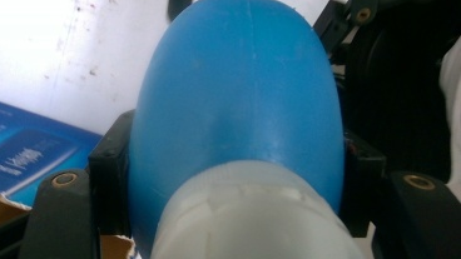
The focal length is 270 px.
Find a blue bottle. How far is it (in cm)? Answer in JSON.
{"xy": [238, 103], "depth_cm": 6.9}
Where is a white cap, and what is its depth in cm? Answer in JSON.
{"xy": [246, 212], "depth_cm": 4.9}
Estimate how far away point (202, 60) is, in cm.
7.4
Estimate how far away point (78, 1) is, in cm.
31.9
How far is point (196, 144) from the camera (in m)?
0.068
